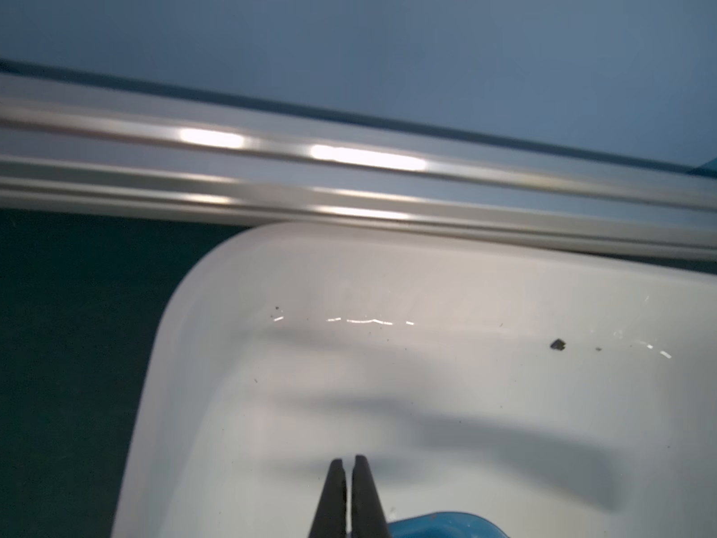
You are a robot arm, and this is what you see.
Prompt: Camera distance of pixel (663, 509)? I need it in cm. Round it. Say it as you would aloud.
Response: nineteen centimetres

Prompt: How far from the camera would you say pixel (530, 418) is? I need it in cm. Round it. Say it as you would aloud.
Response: eighteen centimetres

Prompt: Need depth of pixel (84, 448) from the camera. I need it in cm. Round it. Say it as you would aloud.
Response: fourteen centimetres

